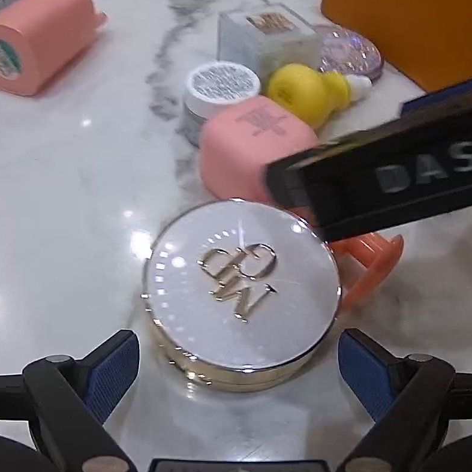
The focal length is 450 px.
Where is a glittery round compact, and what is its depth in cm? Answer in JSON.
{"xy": [241, 284], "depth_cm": 16.2}
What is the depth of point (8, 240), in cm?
19.7
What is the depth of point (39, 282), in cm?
18.6
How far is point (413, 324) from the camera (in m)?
0.19
